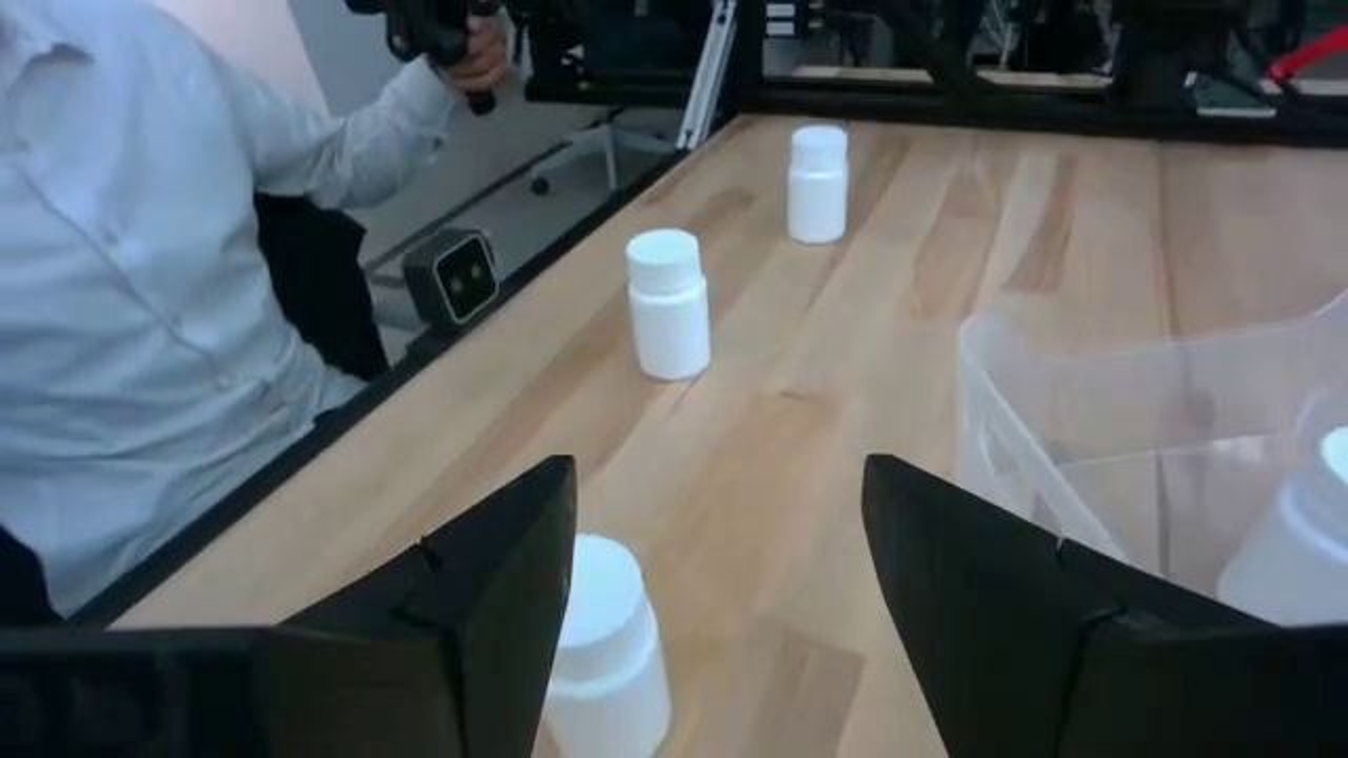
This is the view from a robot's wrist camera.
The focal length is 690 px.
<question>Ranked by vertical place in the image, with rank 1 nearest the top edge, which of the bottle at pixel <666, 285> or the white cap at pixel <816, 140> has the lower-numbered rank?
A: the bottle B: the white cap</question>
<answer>B</answer>
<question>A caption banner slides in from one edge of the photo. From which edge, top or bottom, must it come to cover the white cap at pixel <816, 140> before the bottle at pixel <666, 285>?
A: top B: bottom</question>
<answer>A</answer>
